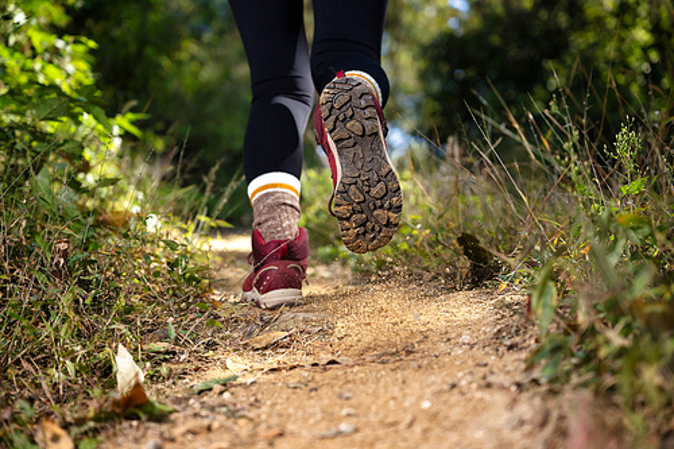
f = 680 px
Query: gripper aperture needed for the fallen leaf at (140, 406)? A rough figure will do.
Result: approx. 0.04 meters
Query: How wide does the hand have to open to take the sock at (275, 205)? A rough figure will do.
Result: approx. 0.08 meters
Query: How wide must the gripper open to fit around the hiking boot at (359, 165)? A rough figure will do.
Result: approx. 0.09 meters
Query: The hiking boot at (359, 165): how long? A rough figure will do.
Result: approx. 0.28 meters
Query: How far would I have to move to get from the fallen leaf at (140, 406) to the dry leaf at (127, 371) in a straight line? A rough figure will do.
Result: approx. 0.11 meters
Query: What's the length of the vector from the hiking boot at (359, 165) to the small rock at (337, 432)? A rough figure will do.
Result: approx. 0.47 meters
